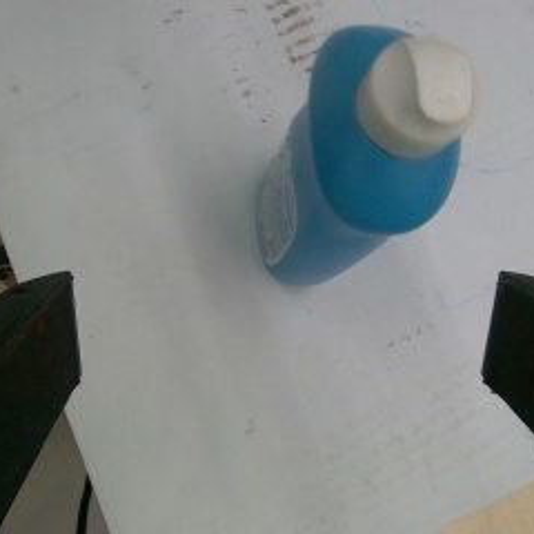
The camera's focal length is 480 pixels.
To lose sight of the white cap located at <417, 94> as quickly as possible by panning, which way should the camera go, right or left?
left
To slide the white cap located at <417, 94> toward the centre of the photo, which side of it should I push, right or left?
right
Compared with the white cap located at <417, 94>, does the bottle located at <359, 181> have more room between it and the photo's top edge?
yes
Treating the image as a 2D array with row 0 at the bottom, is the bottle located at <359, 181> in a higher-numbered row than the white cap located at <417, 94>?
no
